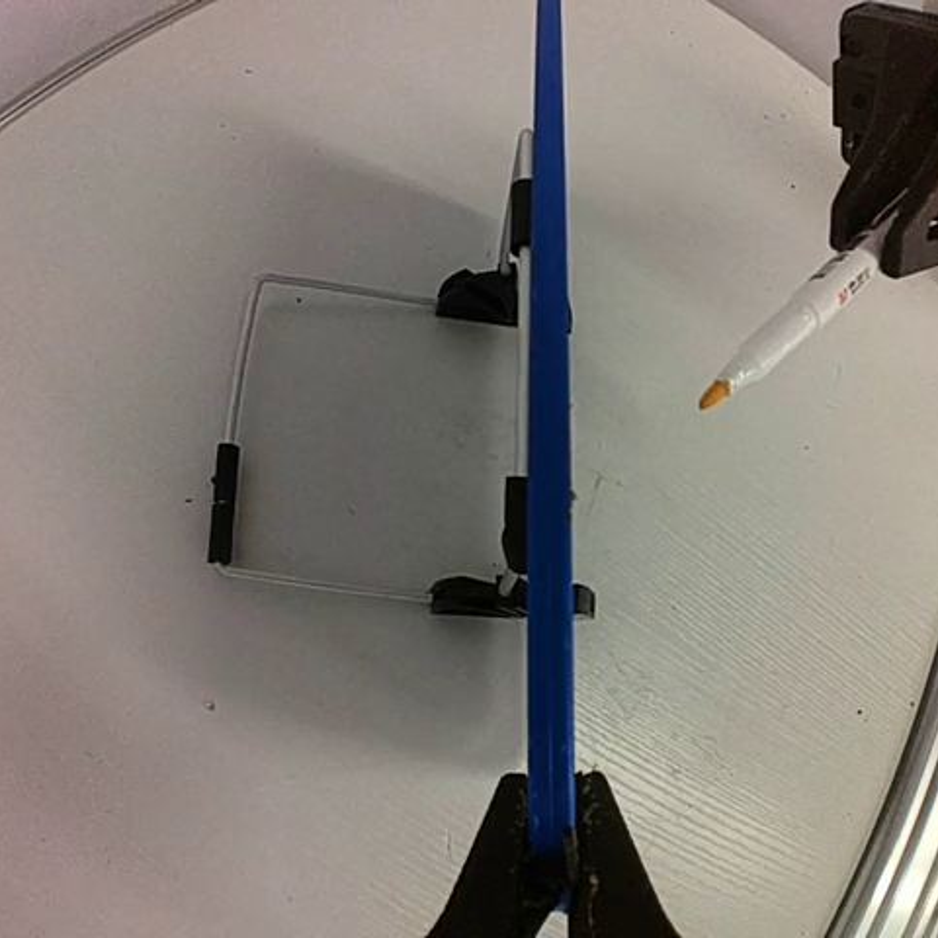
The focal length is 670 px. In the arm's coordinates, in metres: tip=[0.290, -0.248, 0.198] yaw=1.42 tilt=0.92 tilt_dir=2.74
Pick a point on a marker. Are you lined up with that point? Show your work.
Marker: pixel (792, 333)
Going straight down, the gripper lands at: (420, 759)
Error right in the image ≈ 0.049 m
Error up in the image ≈ 0.088 m
Image right, in the arm's axes = (cos(yaw), sin(yaw)) = (cos(1.42), sin(1.42)) = (0.150, 0.989)
Image up, in the arm's axes = (-sin(yaw), cos(yaw)) = (-0.989, 0.150)
Move = error right × image right + error up × image up = 0.049 × (0.150, 0.989) + 0.088 × (-0.989, 0.150) = (-0.080, 0.062) m
Target = tip + move = (0.290, -0.248) + (-0.080, 0.062) = (0.210, -0.186) m
Length of the move = √((-0.080)² + 0.062²) = 0.101 m
Lined up (within 0.02 m)? 0.101 ≥ 0.02, so no
